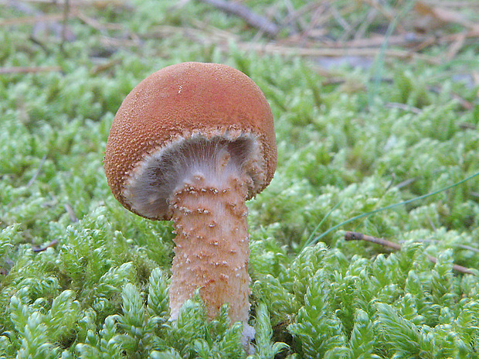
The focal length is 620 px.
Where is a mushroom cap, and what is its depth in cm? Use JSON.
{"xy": [185, 119], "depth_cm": 11.9}
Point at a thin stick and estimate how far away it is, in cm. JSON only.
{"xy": [397, 247], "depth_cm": 15.9}
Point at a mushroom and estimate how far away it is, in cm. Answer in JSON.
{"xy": [197, 173], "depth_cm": 12.7}
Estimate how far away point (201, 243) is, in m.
0.13
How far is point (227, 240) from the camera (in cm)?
12.8
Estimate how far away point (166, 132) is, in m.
0.12
